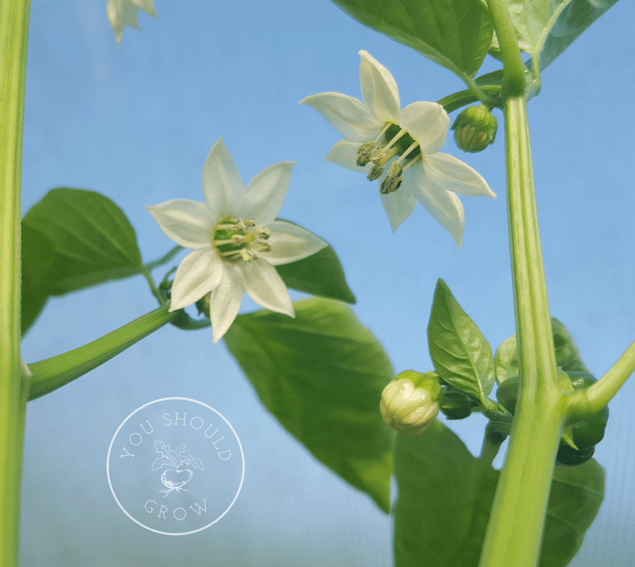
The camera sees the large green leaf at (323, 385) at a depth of 12.4 cm.
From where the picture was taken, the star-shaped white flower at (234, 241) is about 10.3 cm away.
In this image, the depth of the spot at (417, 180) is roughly 10.1 cm.
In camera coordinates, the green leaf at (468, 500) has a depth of 10.4 cm.
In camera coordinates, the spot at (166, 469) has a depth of 12.4 cm.
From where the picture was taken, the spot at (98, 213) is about 11.5 cm away.
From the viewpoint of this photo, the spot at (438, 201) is 9.8 cm away.
